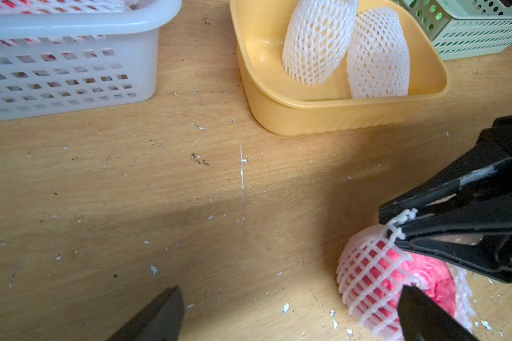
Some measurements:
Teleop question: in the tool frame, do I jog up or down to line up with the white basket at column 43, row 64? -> up
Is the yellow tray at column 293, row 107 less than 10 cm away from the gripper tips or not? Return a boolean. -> false
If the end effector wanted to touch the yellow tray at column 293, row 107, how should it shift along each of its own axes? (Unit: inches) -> right 0.2 in, up 1.8 in, forward 5.3 in
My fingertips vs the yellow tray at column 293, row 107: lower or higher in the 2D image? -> lower
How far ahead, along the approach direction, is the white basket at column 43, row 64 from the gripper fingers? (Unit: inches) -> around 3.7 in
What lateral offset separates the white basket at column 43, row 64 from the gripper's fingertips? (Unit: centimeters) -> left 15.3 cm
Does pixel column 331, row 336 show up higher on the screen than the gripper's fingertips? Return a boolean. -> false
